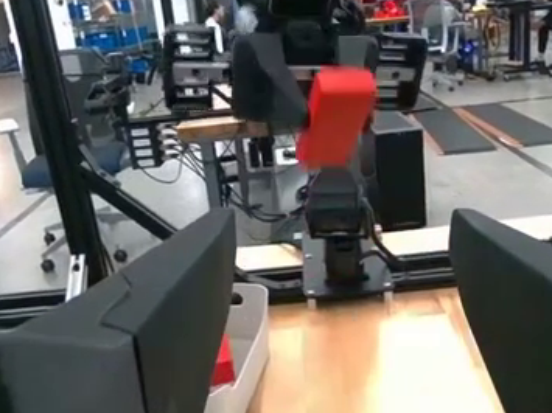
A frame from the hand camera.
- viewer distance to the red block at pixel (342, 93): 27.5 cm.
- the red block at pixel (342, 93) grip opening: 3.2 cm.
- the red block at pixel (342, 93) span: 6.2 cm.
